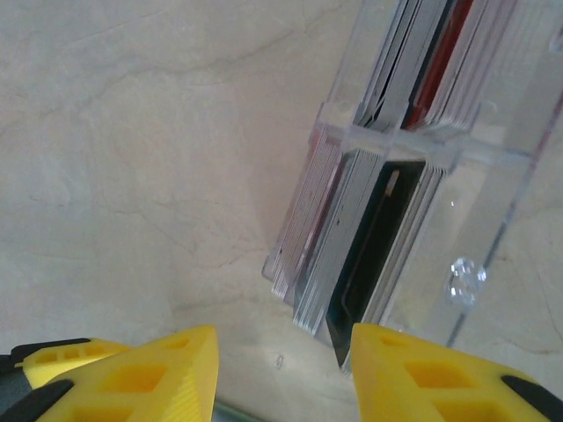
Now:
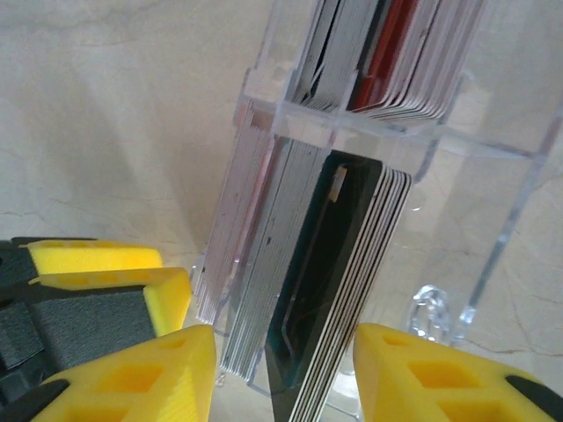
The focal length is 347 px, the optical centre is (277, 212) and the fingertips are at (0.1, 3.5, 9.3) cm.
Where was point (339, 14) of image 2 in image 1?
[398, 62]
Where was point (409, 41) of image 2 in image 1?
[444, 81]
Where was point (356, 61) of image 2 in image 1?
[408, 96]
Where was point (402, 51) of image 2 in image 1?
[439, 87]
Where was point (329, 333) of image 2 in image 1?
[378, 294]
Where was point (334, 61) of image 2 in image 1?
[392, 95]
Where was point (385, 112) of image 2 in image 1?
[428, 129]
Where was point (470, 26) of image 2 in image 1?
[486, 70]
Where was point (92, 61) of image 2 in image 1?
[197, 97]
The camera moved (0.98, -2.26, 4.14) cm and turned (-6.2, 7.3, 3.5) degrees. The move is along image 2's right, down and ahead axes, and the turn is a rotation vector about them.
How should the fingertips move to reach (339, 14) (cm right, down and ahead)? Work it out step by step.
In image 1: (398, 62)
Lens distortion: small
With the camera's turn undone = (398, 62) rotated by (6.2, -7.3, -3.5) degrees = (345, 15)
Shift in x = 345 - 339 = 6 px, too small to triangulate
Depth ~ 9.9 cm
Right of the camera = (x - centre x) * depth / focal length = (339 - 277) * 9.9 / 347 = 1.8 cm
Down from the camera = (y - centre y) * depth / focal length = (14 - 212) * 9.9 / 347 = -5.6 cm
From the fingertips = (right, down, depth) - fingertips = (1.8, -5.6, 9.9) - (0.1, 3.5, 9.3) = (1.7, -9.1, 0.6) cm
Between the fingers? no
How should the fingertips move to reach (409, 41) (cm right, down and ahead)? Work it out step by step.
In image 1: (444, 81)
Lens distortion: small
With the camera's turn undone = (444, 81) rotated by (6.2, -7.3, -3.5) degrees = (390, 35)
Shift in x = 390 - 409 = -19 px
Pixels from centre = 390 - 277 = 113 px
Depth = (focal length * move right - pixels from centre * move ahead) / shift = (347 * 0.98 - 113 * 4.14) / (-19) = (340.06 - 467.82) / (-19) = -127.76 / (-19) = 6.7 cm
Right of the camera = (x - centre x) * depth / focal length = (409 - 277) * 6.7 / 347 = 2.5 cm
Down from the camera = (y - centre y) * depth / focal length = (41 - 212) * 6.7 / 347 = -3.3 cm
From the fingertips = (right, down, depth) - fingertips = (2.5, -3.3, 6.7) - (0.1, 3.5, 9.3) = (2.4, -6.8, -2.6) cm
Between the fingers? no
